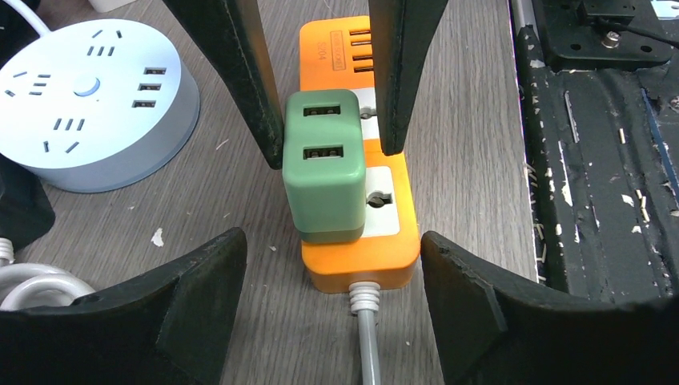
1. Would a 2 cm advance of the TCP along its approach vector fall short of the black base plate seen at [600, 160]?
Yep.
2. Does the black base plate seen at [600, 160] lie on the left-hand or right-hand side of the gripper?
The black base plate seen at [600, 160]? right.
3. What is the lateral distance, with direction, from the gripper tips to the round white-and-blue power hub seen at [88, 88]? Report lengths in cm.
That's 13.8 cm left.
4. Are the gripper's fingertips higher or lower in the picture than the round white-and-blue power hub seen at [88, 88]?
The gripper's fingertips are lower in the picture.
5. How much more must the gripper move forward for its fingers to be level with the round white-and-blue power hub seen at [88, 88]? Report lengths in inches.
About 3.4 in, forward only.
